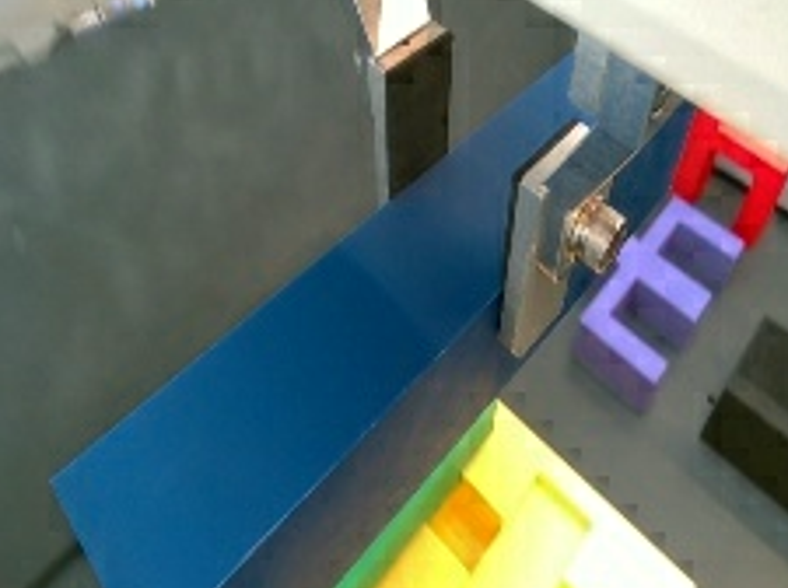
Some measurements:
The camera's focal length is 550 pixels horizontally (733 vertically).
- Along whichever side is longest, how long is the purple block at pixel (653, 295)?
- approximately 15.5 cm
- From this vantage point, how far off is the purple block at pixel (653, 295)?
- approximately 44.1 cm
